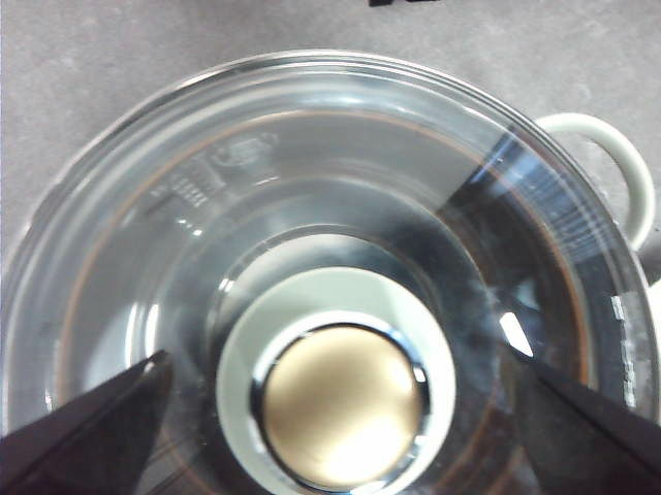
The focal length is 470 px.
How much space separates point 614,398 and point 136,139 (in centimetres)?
20.7

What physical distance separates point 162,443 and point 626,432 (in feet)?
0.286

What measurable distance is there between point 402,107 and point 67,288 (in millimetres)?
147

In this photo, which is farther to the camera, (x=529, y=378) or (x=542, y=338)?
(x=542, y=338)

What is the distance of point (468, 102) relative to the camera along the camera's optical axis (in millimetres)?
182

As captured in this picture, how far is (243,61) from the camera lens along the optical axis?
178 mm

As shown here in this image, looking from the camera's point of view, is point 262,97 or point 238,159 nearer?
point 262,97

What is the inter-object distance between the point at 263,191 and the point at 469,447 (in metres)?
0.163

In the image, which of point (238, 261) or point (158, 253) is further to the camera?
point (238, 261)

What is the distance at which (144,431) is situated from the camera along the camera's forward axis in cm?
9.1

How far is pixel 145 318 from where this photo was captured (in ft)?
0.733

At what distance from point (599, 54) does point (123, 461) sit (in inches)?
14.95

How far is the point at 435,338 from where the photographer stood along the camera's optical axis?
5.64 inches

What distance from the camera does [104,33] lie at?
0.322 metres

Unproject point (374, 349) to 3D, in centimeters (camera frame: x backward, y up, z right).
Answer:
(-11.6, -2.5, 0.8)

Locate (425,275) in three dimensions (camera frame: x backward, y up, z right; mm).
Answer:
(-270, -17, 47)

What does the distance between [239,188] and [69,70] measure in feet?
0.605

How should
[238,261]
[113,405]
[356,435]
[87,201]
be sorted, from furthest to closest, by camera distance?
[238,261] → [87,201] → [356,435] → [113,405]

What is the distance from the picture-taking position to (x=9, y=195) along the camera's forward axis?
30.8 cm

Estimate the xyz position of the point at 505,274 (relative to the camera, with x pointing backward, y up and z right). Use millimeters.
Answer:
(-239, -14, 82)

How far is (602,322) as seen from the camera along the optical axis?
18.7cm

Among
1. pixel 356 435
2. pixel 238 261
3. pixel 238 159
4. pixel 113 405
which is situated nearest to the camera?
pixel 113 405

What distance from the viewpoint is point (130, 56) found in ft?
1.051
